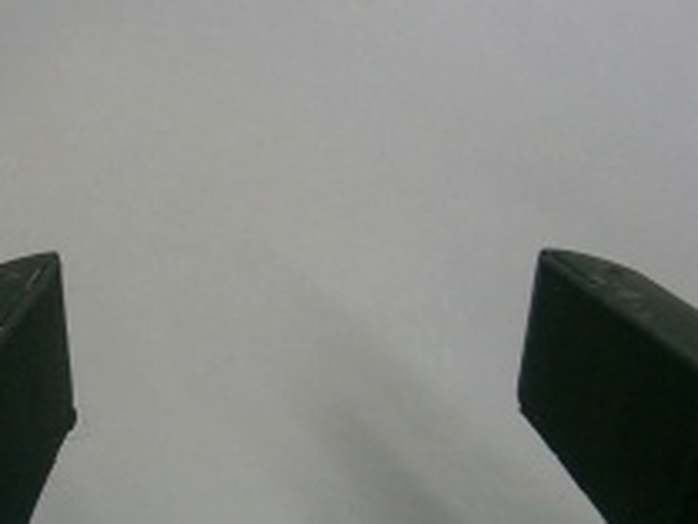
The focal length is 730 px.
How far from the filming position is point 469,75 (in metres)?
0.233

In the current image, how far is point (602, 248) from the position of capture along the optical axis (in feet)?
0.607

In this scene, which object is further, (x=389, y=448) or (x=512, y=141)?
(x=512, y=141)

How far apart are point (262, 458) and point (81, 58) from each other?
190 millimetres

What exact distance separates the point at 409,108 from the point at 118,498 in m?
0.141

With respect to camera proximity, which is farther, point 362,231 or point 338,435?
point 362,231

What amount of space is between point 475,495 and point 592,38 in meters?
0.149

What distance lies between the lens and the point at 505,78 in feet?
0.751

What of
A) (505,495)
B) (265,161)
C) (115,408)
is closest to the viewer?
(505,495)

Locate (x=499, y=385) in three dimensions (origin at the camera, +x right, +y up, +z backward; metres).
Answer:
(0.033, -0.028, -0.165)

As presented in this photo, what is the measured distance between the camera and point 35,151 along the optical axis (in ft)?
0.807

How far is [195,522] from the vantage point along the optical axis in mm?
153

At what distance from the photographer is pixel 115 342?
18.8 cm

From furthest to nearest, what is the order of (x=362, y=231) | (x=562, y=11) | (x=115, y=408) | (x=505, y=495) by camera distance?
1. (x=562, y=11)
2. (x=362, y=231)
3. (x=115, y=408)
4. (x=505, y=495)

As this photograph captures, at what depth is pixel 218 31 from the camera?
0.272 meters

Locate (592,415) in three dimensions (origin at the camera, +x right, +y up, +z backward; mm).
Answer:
(31, -20, -96)

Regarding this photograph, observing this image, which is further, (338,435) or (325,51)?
(325,51)

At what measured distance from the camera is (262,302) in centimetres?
18.9

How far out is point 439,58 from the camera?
240 millimetres

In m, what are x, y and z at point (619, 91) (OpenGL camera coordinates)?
(0.074, 0.047, -0.218)

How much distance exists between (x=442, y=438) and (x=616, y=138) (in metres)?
0.099

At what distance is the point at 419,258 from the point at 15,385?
0.411 ft

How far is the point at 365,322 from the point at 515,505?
0.056 metres
